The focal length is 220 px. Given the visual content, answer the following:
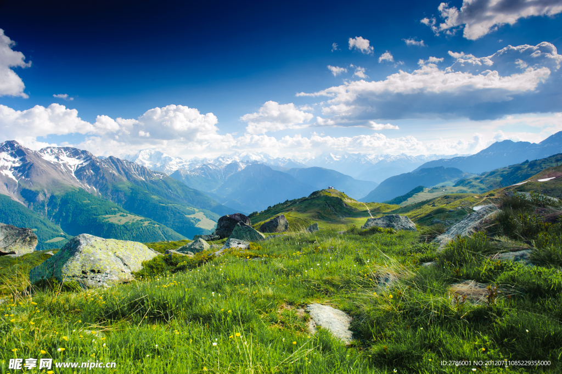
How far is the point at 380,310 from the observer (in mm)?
4496

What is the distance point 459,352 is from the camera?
10.3 ft

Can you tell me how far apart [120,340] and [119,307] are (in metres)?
1.55

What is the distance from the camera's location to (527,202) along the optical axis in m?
8.39

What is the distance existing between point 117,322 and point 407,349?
196 inches

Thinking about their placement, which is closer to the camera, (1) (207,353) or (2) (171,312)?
(1) (207,353)

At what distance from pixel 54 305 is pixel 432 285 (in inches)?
303

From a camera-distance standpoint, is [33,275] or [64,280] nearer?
[64,280]

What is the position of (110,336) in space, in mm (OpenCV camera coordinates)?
(-2699, 2357, 3539)

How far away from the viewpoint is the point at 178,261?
11828 millimetres

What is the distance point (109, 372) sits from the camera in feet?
8.52

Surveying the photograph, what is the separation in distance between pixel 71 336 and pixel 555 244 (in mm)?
9493

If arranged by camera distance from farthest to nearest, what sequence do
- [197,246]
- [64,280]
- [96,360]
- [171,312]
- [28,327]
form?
[197,246] → [64,280] → [171,312] → [28,327] → [96,360]

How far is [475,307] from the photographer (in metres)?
3.81

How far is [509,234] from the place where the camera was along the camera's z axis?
283 inches

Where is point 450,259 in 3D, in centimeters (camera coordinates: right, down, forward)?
(448, 192, 593)

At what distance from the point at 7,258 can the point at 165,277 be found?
40426mm

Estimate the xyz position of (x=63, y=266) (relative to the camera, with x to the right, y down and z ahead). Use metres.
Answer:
(-8.38, 3.05, 8.66)

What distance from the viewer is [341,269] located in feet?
22.4

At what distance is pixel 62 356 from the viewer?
9.09 ft

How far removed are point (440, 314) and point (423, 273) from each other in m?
1.54

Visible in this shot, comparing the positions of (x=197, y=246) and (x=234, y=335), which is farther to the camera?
(x=197, y=246)

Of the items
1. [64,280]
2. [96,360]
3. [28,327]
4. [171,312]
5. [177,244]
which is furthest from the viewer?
[177,244]
